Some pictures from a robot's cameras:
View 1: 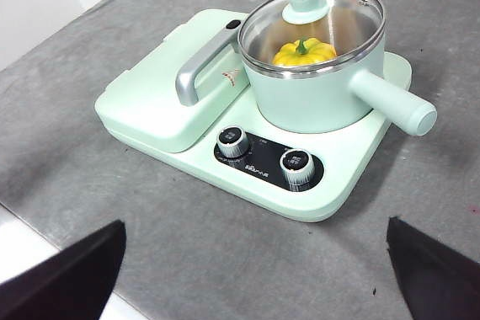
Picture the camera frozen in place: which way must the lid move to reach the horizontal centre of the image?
left
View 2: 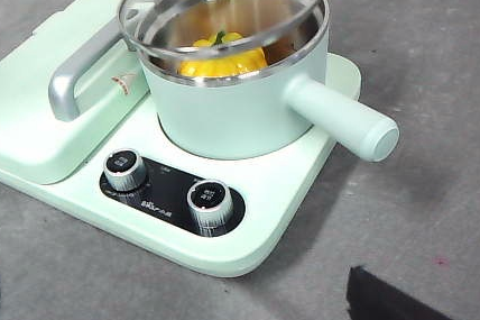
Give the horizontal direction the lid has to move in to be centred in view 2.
right
